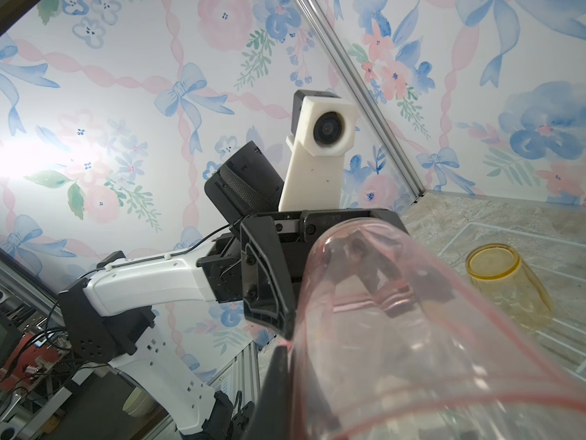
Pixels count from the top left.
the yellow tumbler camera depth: 31 centimetres
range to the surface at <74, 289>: 32 centimetres
